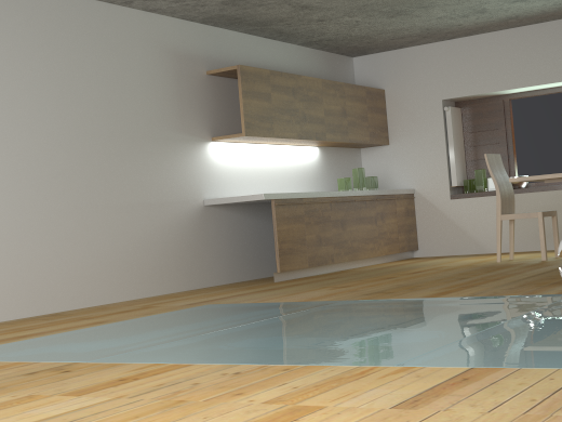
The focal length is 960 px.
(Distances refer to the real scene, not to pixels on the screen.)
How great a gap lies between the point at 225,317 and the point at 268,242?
4.05m

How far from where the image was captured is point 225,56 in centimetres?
926

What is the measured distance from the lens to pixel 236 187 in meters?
9.24

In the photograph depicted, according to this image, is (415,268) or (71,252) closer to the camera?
(71,252)

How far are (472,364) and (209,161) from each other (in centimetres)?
589

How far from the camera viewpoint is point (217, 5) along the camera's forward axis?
27.2ft

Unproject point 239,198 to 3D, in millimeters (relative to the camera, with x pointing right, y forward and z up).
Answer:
(-374, 8569, 112)

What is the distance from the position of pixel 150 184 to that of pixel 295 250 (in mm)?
1553

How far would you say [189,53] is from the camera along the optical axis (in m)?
8.76

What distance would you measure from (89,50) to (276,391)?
518 centimetres

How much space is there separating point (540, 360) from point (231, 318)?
2593mm

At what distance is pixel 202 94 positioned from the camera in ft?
29.2

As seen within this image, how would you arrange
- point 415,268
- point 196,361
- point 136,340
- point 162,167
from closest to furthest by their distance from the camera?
point 196,361
point 136,340
point 162,167
point 415,268

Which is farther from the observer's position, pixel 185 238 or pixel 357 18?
pixel 357 18

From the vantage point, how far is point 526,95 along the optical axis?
1092cm

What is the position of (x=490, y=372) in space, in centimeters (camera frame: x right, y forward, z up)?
(66, 305, -51)

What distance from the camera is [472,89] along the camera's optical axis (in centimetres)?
1083

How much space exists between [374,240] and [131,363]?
6.54 metres

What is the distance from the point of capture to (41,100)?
7122 mm

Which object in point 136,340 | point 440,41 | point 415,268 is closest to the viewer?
point 136,340

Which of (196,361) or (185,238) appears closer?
(196,361)

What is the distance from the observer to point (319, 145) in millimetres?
10584

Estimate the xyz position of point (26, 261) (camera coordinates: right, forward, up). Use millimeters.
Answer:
(-1839, 6870, -363)
